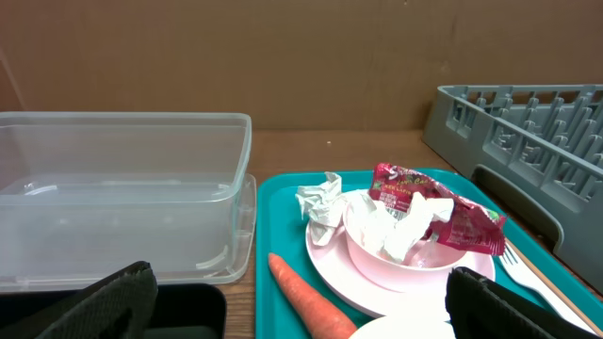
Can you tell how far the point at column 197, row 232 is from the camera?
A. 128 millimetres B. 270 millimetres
B.

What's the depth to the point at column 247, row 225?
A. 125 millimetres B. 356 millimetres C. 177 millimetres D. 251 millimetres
B.

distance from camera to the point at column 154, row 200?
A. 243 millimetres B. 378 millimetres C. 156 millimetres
A.

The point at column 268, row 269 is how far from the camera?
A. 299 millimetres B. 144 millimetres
A.

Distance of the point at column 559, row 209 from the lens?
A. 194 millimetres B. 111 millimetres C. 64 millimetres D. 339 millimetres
D.

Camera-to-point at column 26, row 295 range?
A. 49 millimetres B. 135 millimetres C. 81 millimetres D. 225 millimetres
D.

